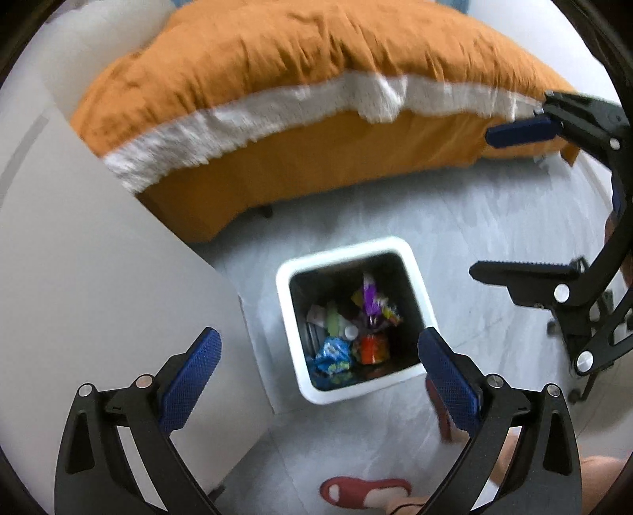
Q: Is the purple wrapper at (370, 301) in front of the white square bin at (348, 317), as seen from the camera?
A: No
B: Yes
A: B: Yes
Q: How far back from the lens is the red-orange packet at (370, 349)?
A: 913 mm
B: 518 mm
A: B: 518 mm
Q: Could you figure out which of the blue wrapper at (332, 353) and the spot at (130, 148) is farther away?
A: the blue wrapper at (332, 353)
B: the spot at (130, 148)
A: A: the blue wrapper at (332, 353)
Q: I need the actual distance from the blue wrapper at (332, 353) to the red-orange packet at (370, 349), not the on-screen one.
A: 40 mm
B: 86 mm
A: B: 86 mm
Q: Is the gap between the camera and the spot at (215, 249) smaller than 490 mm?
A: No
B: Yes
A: A: No
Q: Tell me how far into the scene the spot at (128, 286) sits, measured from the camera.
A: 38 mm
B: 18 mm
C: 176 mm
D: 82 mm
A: C: 176 mm
